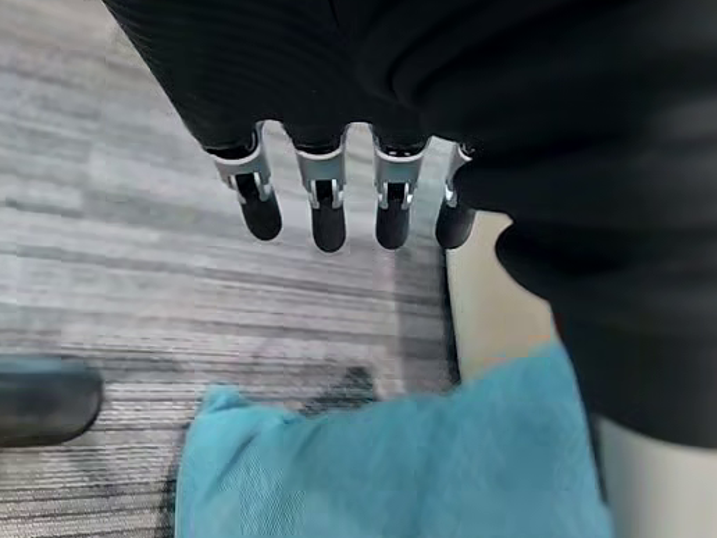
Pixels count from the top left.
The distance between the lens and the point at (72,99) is 25.4 inches.
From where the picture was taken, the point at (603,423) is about 2.8 inches away.
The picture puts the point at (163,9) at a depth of 3.1 inches.
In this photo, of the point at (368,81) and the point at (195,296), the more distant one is the point at (195,296).
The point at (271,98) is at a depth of 3.8 inches.
